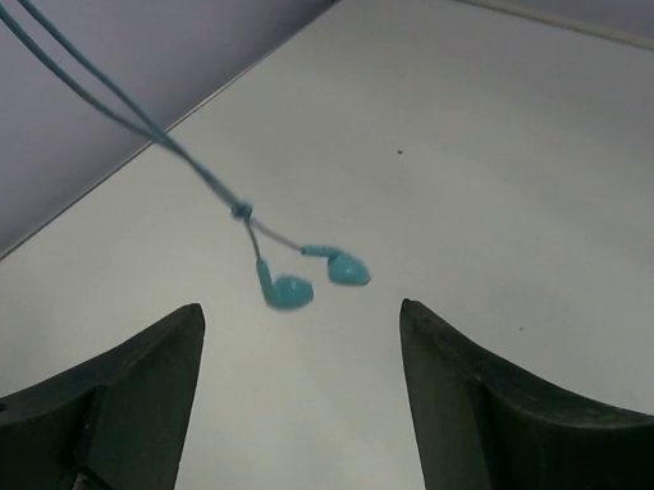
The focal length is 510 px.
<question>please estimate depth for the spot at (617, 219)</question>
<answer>Around 35.4 centimetres.</answer>
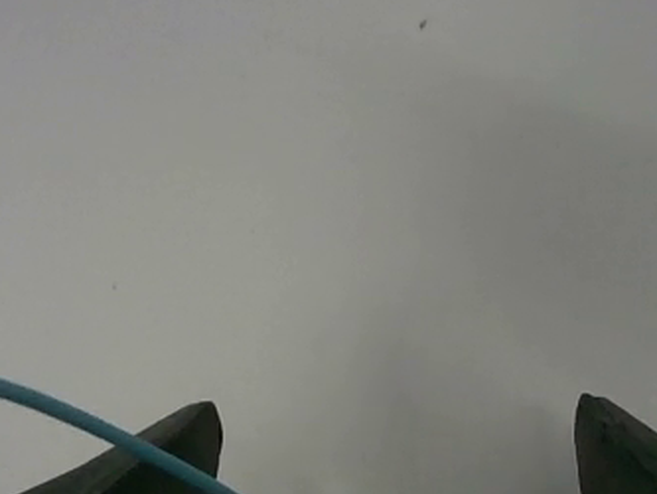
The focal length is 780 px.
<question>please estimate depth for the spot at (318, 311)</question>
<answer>Around 21.0 centimetres.</answer>
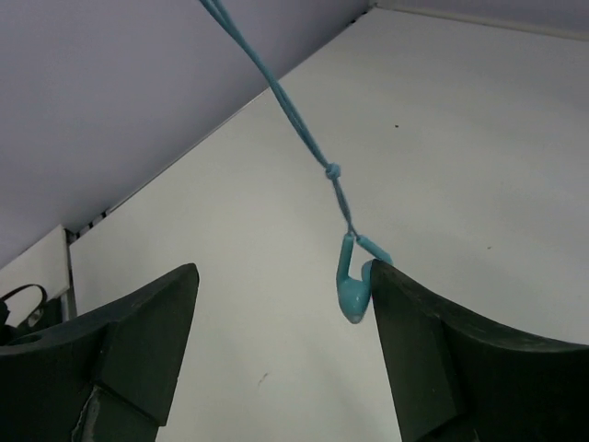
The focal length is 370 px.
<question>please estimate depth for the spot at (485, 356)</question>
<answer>Around 6.0 centimetres.</answer>
